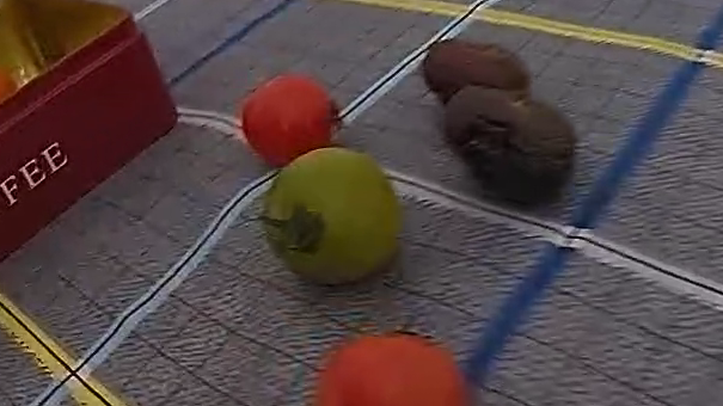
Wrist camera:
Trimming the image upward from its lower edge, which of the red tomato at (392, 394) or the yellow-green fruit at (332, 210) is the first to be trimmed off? The red tomato
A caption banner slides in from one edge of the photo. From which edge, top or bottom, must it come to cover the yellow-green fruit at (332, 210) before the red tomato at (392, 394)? Top
